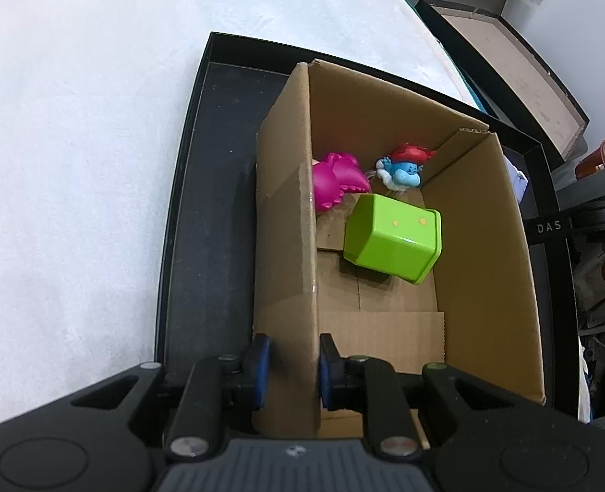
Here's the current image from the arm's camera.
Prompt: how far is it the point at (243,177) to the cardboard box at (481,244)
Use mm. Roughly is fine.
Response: They're about 186 mm apart.

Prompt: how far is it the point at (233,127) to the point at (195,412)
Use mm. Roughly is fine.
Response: They're about 249 mm apart.

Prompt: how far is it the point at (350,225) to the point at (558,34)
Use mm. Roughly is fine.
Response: They're about 915 mm apart.

